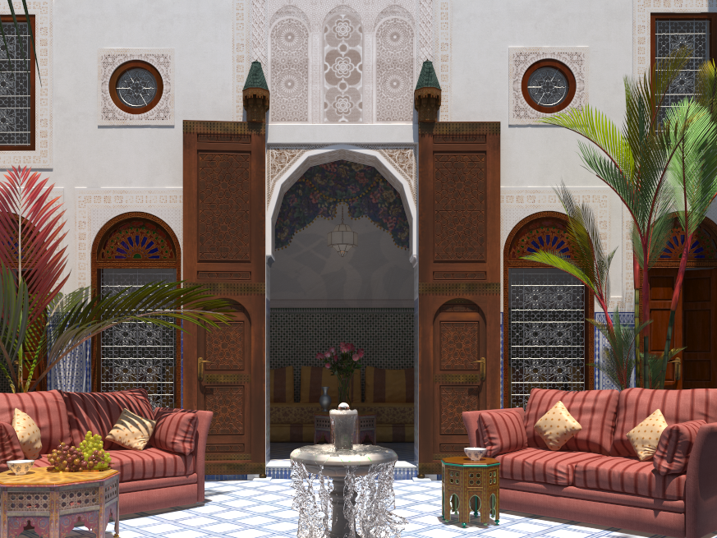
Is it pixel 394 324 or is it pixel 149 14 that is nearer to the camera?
pixel 149 14

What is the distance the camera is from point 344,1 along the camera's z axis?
543 cm

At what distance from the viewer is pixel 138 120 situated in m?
5.28

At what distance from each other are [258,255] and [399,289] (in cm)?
265

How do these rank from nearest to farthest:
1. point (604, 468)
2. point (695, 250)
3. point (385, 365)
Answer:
point (604, 468) < point (695, 250) < point (385, 365)

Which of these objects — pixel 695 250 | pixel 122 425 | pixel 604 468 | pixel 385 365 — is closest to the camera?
pixel 604 468

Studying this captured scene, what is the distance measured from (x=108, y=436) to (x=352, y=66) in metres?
3.07

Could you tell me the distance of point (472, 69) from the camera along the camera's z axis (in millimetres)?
5387

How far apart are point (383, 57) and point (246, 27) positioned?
3.26 ft

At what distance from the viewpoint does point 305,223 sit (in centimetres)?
550

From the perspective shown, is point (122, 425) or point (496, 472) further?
point (122, 425)

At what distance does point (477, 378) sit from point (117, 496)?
8.83 ft

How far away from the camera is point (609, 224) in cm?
525

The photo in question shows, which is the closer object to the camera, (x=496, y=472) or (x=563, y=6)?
(x=496, y=472)

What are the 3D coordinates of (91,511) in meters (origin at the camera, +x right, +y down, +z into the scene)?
(-1.15, 1.04, 2.97)

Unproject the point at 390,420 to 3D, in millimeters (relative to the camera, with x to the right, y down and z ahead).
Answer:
(302, 1412, 6629)

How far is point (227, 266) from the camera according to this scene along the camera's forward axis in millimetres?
5070

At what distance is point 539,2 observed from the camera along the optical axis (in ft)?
17.9

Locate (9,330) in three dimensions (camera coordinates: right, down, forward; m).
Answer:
(-1.98, 0.35, 4.03)

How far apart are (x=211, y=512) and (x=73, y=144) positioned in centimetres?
291

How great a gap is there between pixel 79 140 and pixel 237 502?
113 inches

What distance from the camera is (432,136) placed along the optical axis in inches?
206

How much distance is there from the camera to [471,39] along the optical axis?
542cm
